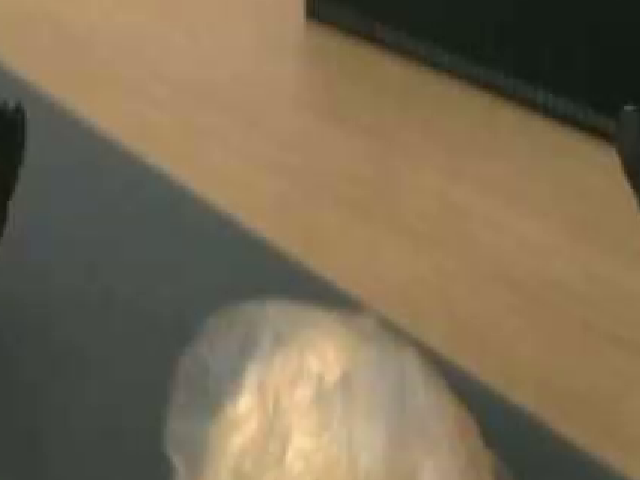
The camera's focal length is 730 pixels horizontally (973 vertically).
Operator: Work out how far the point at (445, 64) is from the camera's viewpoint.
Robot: 38.9 centimeters.
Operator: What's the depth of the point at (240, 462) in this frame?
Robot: 18.3 centimeters.
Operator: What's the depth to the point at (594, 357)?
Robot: 27.4 centimeters.
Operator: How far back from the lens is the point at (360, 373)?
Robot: 18.2 centimeters.
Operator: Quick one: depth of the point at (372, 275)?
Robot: 29.5 centimeters.
